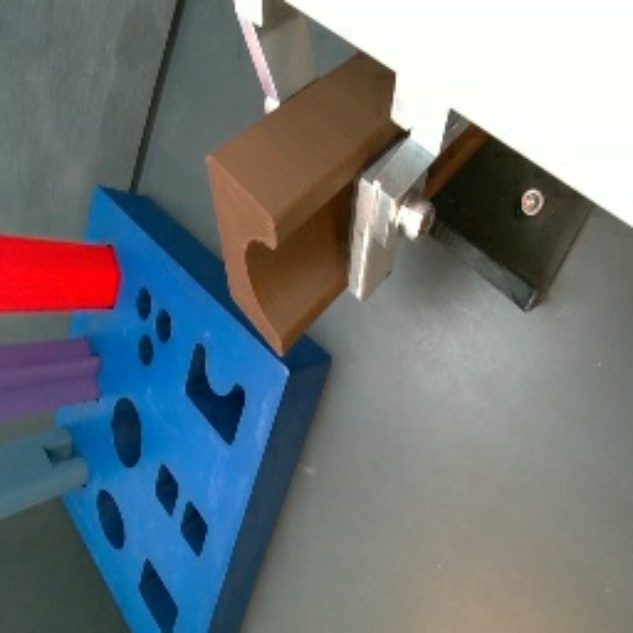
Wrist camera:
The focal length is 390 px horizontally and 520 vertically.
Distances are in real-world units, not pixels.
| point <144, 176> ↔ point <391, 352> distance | 272 millimeters |
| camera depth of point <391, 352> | 239 millimeters |
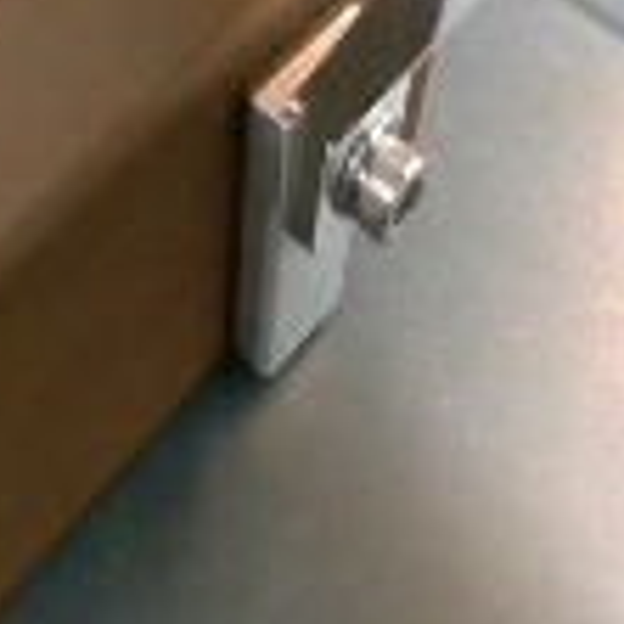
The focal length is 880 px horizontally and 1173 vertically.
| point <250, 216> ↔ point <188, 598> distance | 43 millimeters |
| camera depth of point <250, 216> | 130 millimeters |
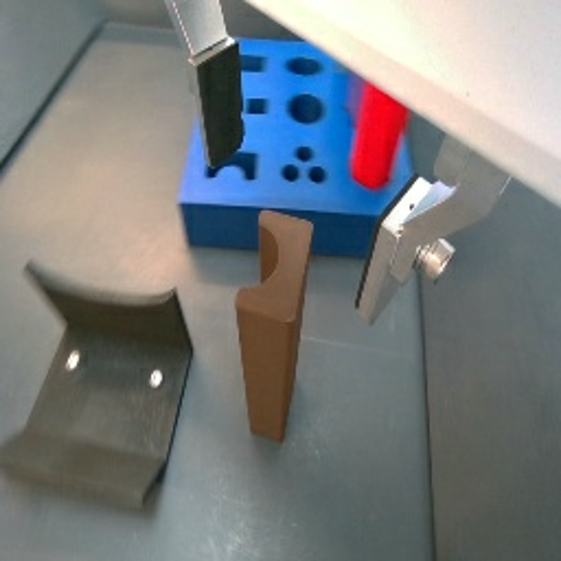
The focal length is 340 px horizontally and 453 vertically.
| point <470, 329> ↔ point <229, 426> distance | 209 millimeters |
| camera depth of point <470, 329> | 281 millimeters |
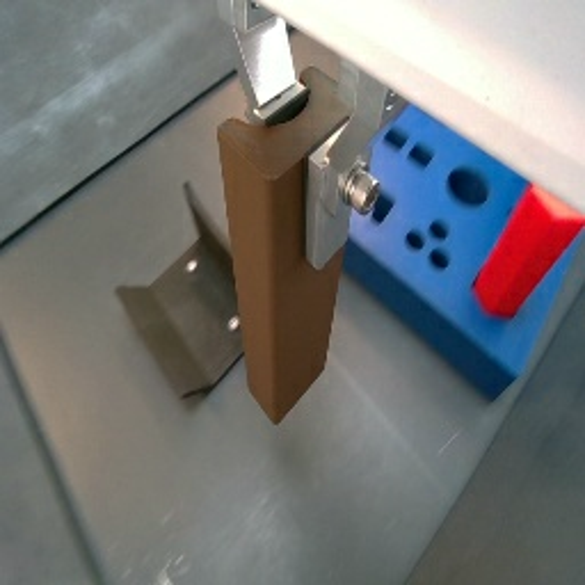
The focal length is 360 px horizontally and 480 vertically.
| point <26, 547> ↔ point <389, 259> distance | 356 millimeters |
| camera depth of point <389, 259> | 344 millimeters |
